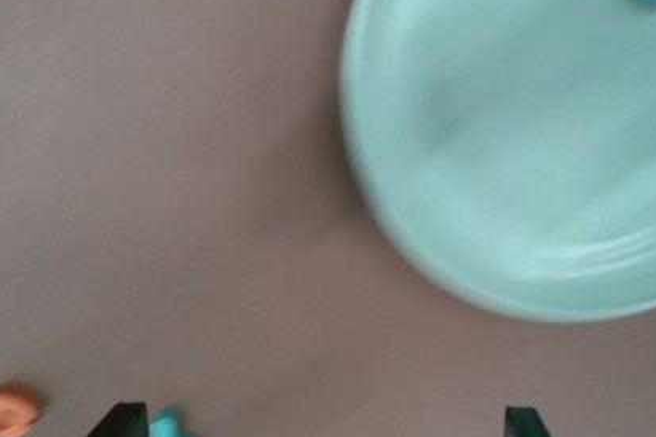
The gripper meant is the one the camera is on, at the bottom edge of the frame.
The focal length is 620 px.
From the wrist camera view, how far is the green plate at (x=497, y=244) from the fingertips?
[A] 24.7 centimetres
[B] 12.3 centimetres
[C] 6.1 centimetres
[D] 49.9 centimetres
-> [B]
